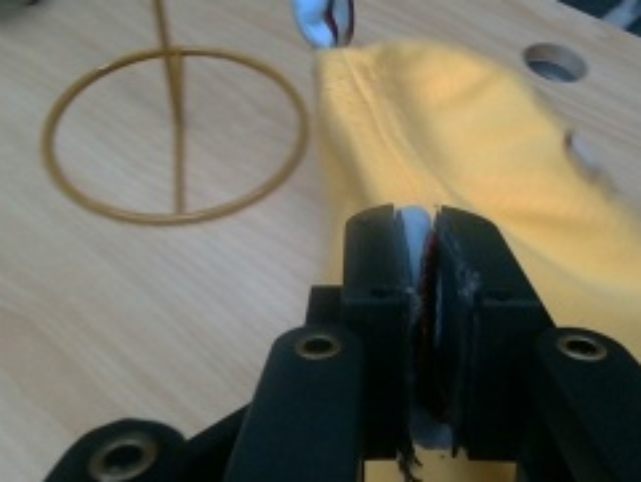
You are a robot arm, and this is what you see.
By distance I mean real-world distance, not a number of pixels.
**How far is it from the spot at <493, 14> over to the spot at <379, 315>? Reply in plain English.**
roughly 457 mm

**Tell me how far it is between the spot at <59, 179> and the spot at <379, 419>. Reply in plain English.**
Somewhere around 308 mm.

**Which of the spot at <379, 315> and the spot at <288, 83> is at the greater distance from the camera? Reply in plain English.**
Farther: the spot at <288, 83>

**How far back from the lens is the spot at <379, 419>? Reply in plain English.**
81 mm.

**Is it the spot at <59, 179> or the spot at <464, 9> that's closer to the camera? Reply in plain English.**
The spot at <59, 179> is nearer.

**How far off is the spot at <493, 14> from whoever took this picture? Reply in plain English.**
That's 468 mm.

